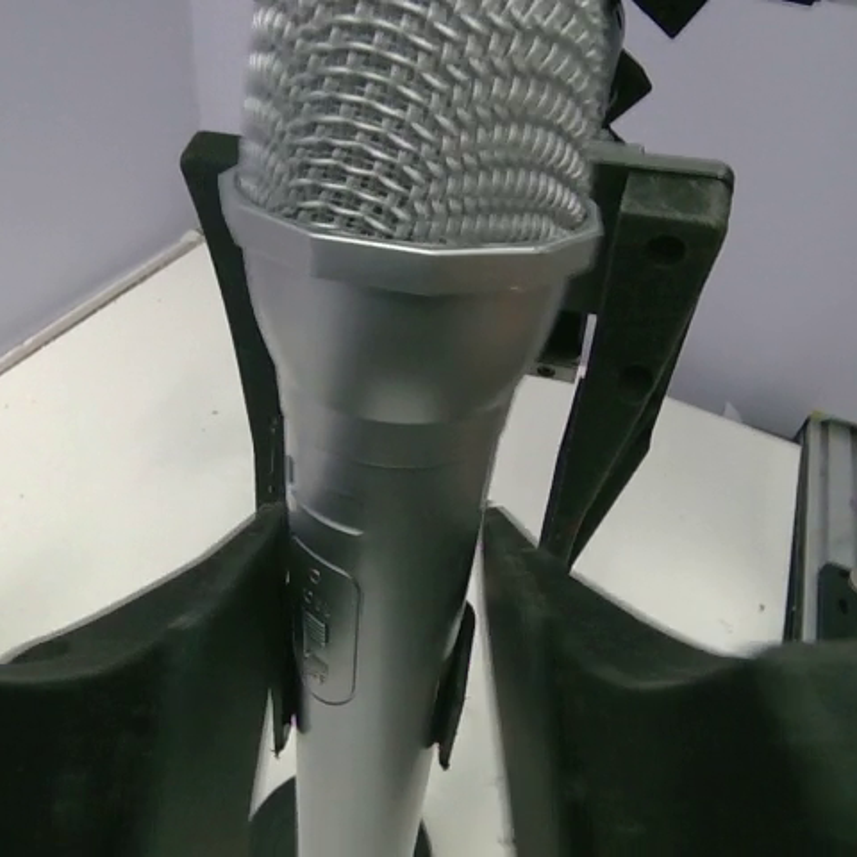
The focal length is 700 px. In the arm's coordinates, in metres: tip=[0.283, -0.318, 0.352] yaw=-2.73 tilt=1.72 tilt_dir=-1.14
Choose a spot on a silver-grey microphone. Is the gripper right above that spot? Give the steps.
Silver-grey microphone: pixel (413, 215)
Spot straight below the gripper: below the image
Error right in the image ≈ -0.002 m
Error up in the image ≈ -0.022 m, ignoring height (the point only appears above the landing spot because of the viewpoint)
Image right, in the arm's axes = (cos(yaw), sin(yaw)) = (cos(-2.73), sin(-2.73)) = (-0.916, -0.400)
Image up, in the arm's axes = (-sin(yaw), cos(yaw)) = (0.400, -0.916)
Move = error right * image right + error up * image up = -0.002 * (-0.916, -0.400) + (-0.022) * (0.400, -0.916) = (-0.007, 0.021) m
Target = tip + move = (0.283, -0.318) + (-0.007, 0.021) = (0.276, -0.297) m
Length of the move = sqrt((-0.007)^2 + 0.021^2) = 0.022 m
Lined up (within 0.02 m)? 0.022 >= 0.02, so no
